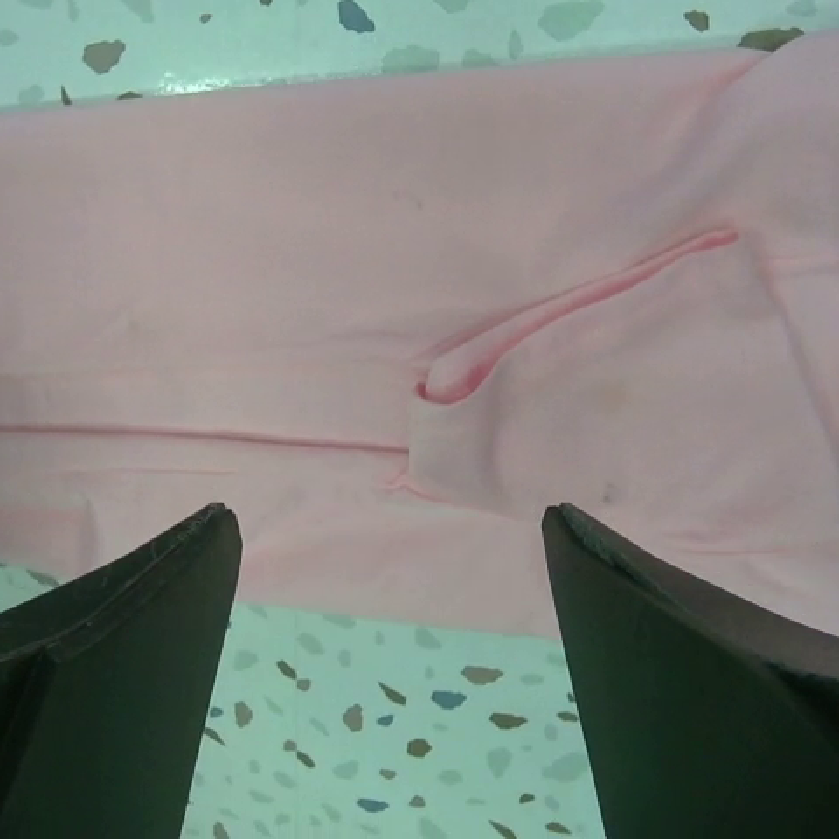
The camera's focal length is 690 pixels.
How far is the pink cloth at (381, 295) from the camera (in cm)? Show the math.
Real size ≈ 24.7 cm
Endpoints: (381, 79), (381, 616)
Apparent size = 616 - 79 = 537 px
Depth = focal length * real size / apparent size = 690 * 24.7 / 537 = 31.7 cm
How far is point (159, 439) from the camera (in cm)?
35.0
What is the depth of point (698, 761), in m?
0.074
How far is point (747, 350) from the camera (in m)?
0.259
